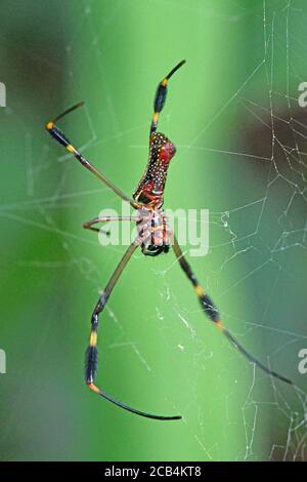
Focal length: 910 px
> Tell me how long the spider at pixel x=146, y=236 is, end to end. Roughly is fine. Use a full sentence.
In real life, the spider at pixel x=146, y=236 is about 81 millimeters long.
